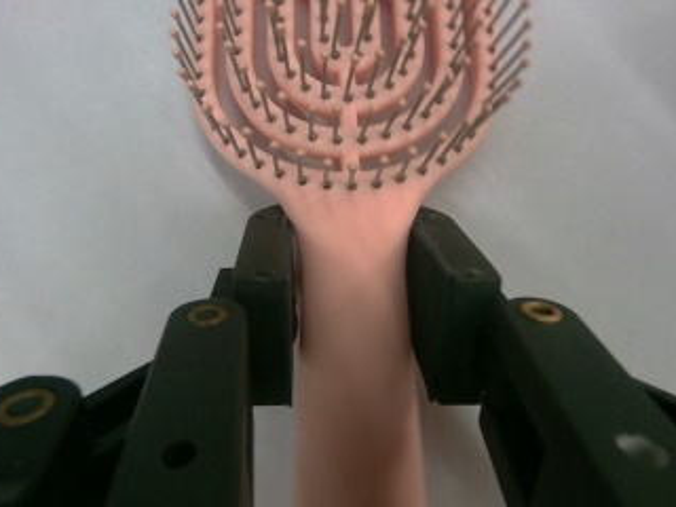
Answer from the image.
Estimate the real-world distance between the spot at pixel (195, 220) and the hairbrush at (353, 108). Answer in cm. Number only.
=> 4.7
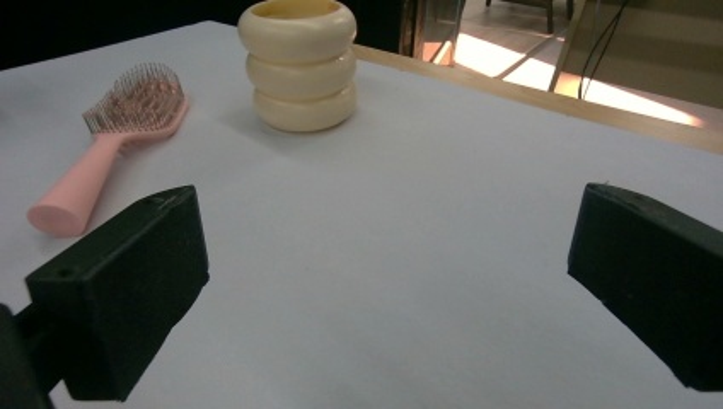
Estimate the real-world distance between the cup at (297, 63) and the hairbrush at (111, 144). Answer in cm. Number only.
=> 16.5
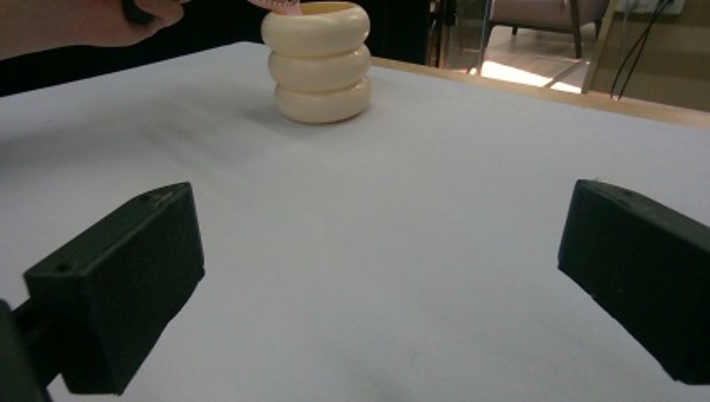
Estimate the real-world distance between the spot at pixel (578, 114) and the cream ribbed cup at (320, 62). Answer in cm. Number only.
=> 25.4
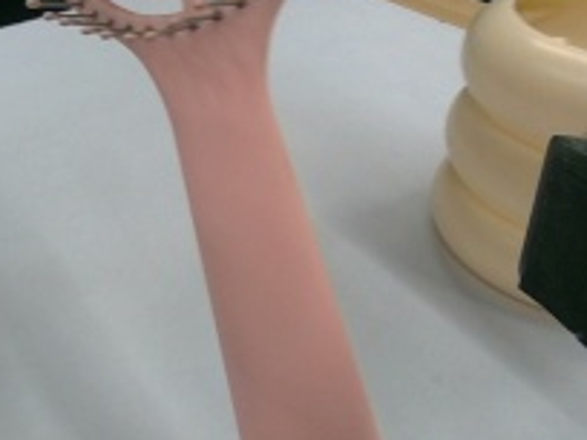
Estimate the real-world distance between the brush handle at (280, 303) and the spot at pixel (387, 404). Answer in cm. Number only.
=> 10.4
